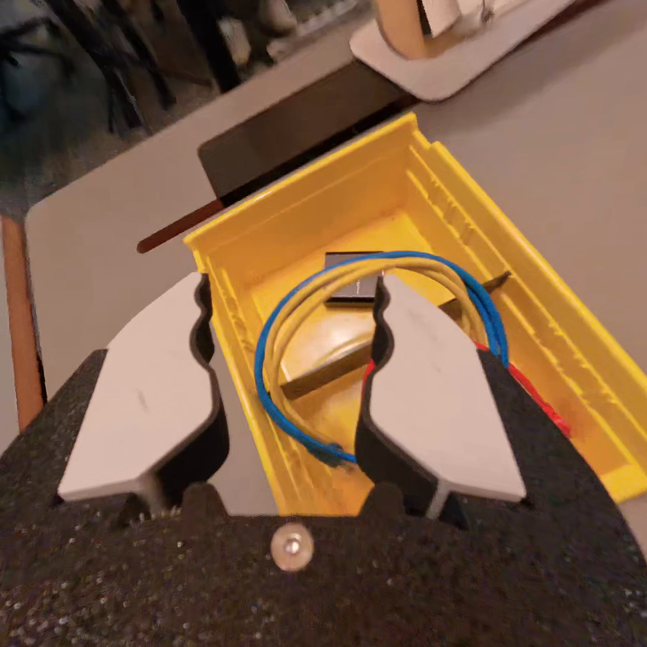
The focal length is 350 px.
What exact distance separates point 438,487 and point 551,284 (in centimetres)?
20.8

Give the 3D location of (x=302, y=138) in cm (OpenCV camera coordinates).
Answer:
(-2.9, -22.8, 41.8)

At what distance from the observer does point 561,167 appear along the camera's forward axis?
1.156ft

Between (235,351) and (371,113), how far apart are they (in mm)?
334

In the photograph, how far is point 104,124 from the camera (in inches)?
61.01

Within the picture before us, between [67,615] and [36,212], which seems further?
[36,212]

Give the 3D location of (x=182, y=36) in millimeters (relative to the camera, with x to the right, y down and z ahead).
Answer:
(-716, -1450, 1641)

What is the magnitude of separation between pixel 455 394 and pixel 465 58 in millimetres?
474

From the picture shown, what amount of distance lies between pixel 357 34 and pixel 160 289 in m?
0.41

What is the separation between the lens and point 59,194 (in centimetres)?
46.6

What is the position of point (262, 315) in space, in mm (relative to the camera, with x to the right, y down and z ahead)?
(-66, -9, 361)

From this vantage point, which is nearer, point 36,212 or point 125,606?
point 125,606

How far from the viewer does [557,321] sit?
23.8cm

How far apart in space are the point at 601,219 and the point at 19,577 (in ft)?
1.40

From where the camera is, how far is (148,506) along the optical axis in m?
0.06

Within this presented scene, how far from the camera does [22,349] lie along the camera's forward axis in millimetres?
386

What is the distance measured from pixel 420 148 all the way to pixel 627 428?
233mm

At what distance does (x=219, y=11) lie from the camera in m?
1.60

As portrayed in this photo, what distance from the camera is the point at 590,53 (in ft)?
1.25

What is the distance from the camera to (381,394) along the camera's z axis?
0.259 feet
